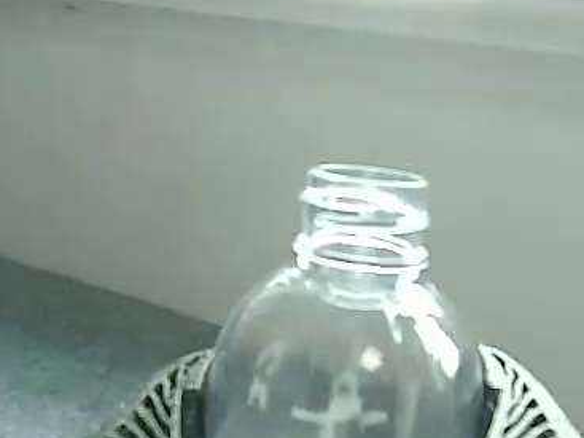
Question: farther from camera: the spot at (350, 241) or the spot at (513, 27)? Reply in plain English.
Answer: The spot at (513, 27) is more distant.

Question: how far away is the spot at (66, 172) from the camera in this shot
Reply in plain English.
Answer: It's 656 millimetres away.

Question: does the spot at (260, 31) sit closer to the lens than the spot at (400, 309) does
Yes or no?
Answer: no

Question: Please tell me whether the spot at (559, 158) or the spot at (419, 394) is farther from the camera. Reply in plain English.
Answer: The spot at (559, 158) is more distant.

